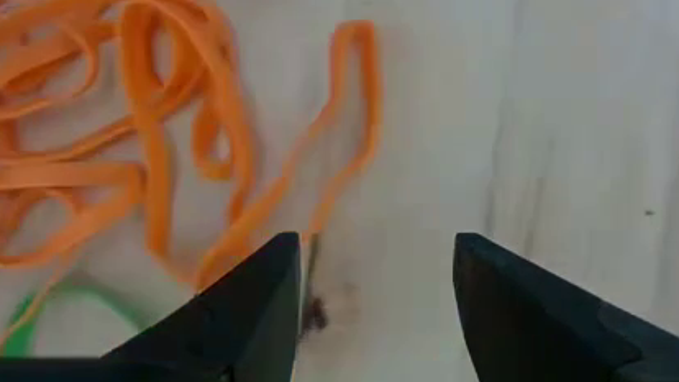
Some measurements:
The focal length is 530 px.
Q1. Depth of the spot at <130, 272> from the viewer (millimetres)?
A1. 139

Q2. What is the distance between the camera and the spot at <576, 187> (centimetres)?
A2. 14.0

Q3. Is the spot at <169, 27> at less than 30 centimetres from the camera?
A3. yes

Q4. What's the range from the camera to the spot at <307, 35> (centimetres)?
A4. 13.8

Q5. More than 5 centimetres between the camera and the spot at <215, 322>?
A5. yes

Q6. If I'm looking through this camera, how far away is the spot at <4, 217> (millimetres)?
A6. 135

